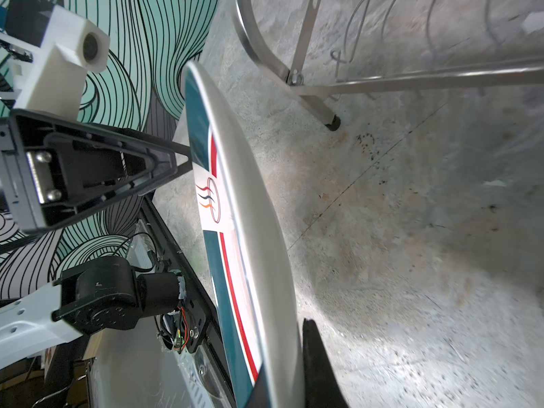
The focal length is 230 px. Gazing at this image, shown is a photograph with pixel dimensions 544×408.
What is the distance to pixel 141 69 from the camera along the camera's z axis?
52.7 centimetres

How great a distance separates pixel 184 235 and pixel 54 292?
18.3cm

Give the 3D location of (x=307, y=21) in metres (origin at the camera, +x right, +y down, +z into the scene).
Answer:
(0.030, -0.142, 0.187)

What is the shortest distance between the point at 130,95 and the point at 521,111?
642mm

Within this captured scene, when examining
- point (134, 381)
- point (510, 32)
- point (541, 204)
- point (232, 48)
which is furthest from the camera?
point (134, 381)

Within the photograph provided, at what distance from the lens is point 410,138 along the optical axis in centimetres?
19.3

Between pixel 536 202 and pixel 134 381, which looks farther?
pixel 134 381

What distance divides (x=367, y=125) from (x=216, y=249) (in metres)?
0.18

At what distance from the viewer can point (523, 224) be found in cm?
13.6

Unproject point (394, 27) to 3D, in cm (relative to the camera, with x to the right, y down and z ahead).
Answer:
(12.3, -16.6, 21.7)

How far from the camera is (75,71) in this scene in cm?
19.2

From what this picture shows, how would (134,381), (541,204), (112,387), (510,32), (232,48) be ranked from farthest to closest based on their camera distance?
(112,387), (134,381), (232,48), (510,32), (541,204)

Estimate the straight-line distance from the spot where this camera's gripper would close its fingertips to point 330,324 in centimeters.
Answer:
15.1

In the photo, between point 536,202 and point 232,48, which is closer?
point 536,202

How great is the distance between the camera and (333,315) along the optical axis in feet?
0.73

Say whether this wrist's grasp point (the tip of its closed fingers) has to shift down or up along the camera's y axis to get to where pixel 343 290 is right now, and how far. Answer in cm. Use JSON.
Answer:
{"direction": "down", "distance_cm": 3.0}

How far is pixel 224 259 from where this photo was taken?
0.17m

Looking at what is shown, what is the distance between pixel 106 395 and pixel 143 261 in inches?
13.17

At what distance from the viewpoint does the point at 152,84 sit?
0.55m

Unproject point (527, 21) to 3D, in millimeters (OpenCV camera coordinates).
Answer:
(184, -124, 146)

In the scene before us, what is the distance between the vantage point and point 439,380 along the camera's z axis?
6.18 inches

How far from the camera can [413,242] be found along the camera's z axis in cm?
18.1

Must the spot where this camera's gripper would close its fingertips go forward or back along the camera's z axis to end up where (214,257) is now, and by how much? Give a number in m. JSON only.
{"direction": "forward", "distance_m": 0.090}

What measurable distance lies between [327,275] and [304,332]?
160 mm

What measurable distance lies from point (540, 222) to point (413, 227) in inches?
2.93

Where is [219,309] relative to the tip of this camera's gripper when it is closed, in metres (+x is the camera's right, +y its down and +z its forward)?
(-0.051, 0.032, 0.101)
